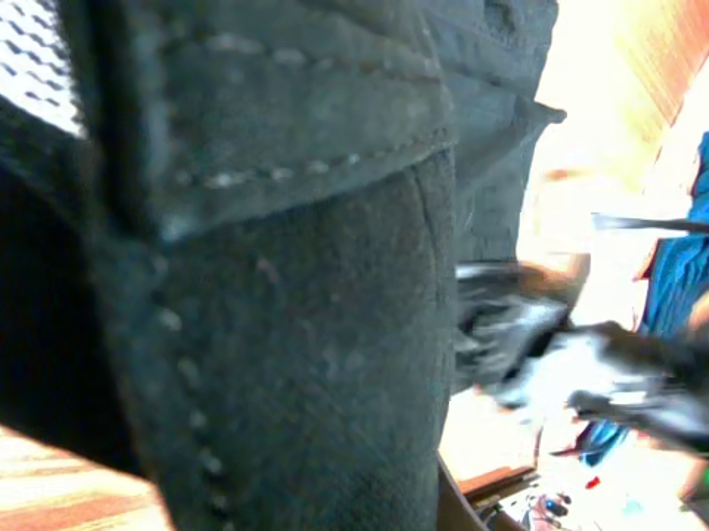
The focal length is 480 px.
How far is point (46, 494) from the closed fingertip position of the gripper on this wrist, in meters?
0.234

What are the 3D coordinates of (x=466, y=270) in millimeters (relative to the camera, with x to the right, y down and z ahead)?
(62, 3, 265)

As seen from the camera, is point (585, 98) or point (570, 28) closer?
point (570, 28)

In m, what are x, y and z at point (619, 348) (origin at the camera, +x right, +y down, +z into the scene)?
(0.139, 0.044, 0.242)

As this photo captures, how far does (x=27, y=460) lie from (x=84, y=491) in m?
0.037

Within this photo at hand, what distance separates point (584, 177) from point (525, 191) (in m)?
0.106

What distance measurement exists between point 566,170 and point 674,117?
25.3 centimetres

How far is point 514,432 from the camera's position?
1.854ft

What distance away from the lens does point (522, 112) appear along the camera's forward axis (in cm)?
38.9

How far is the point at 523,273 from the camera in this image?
0.266 meters

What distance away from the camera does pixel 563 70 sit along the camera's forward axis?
40.8 centimetres

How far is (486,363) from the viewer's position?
0.250 metres

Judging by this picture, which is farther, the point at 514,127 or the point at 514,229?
the point at 514,229

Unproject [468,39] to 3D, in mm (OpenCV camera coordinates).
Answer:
(80, -157, 328)

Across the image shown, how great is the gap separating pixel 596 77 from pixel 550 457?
1.609 feet

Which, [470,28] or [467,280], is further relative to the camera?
[470,28]

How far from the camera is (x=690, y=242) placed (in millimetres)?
647

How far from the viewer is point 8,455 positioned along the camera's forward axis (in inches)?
9.04

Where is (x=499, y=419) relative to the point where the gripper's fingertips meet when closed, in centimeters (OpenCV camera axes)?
(16.0, 14.0, 43.5)

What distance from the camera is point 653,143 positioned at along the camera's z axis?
56.7 centimetres

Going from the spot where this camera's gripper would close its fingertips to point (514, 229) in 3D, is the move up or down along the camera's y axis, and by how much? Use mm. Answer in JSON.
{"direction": "up", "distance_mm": 67}

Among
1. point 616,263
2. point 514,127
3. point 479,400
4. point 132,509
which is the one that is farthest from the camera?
point 616,263

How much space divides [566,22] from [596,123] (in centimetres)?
11.8

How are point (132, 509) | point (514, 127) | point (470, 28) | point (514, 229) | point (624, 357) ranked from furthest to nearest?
point (514, 229), point (514, 127), point (470, 28), point (132, 509), point (624, 357)

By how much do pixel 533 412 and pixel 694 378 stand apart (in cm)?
8.1

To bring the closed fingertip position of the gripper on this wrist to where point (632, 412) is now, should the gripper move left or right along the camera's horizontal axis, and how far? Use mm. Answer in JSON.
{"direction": "right", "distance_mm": 145}

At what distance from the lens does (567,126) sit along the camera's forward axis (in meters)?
0.438
